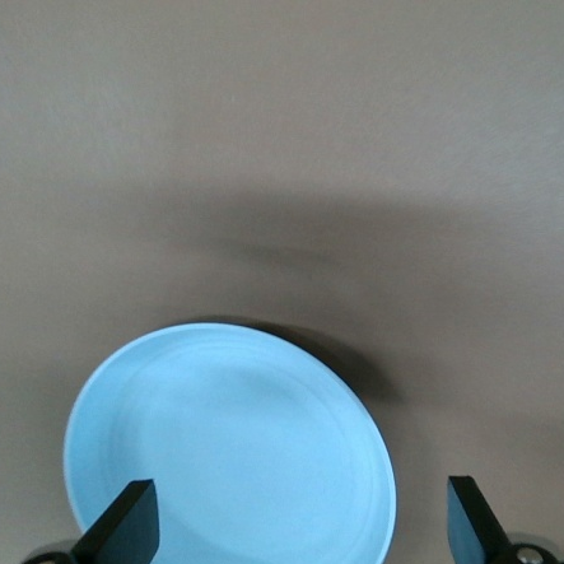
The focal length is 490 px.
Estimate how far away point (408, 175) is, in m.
0.252
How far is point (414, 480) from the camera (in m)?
0.288
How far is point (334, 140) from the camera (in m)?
0.256
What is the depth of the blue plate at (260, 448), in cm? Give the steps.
Actual size ~ 19.8 cm
Opposite edges: (65, 467), (390, 467)
Size in the image = 390 - 65 = 325 px
Distance = focal length * actual size / size in the image = 490 * 19.8 / 325 = 29.9 cm
